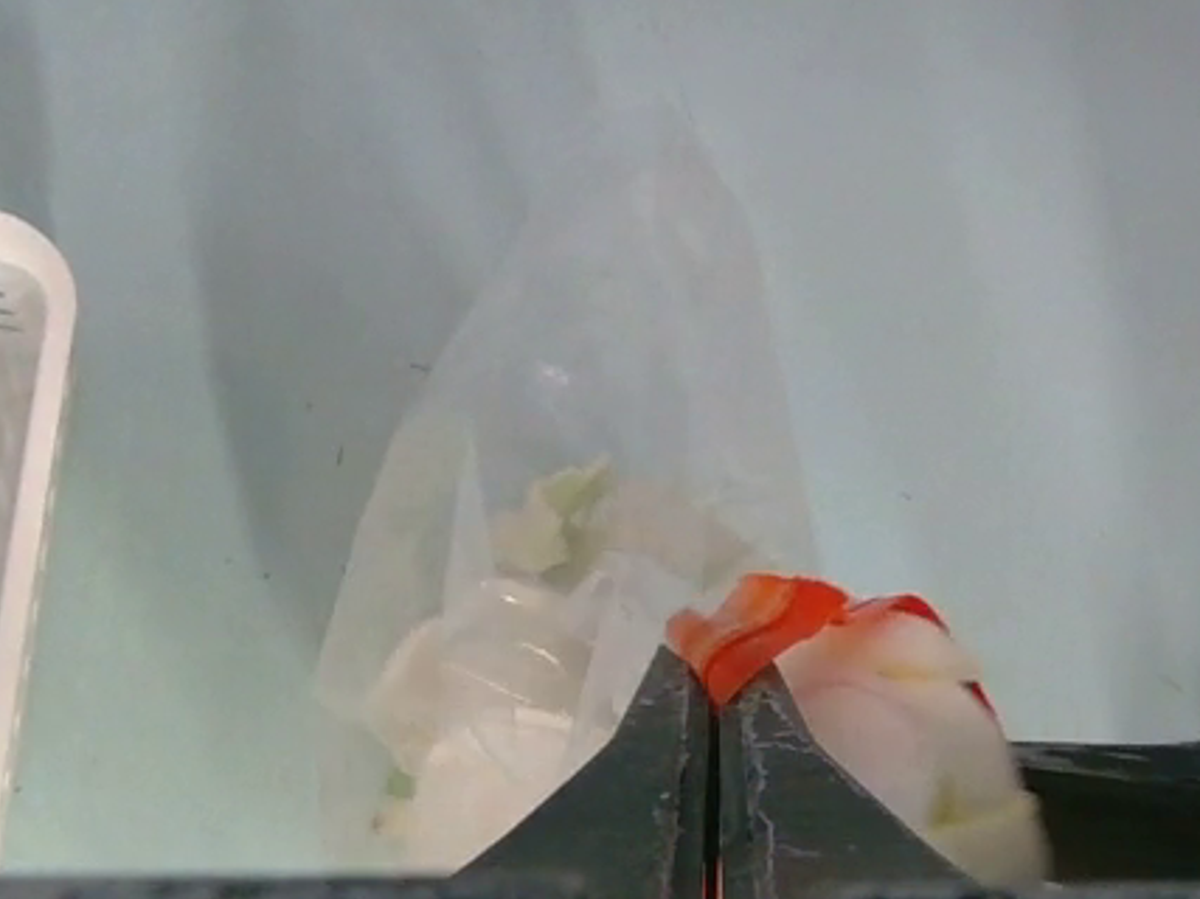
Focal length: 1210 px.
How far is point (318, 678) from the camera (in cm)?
36.3
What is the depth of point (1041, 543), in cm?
46.7
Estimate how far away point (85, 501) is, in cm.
34.2
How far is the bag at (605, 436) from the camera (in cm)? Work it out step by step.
Actual size ≈ 19.6 cm
Endpoints: (318, 685), (762, 301)
Apparent size = √((762 - 318)² + (685 - 301)²) = 587 px
Distance = focal length × actual size / apparent size = 1210 × 19.6 / 587 = 40.4 cm
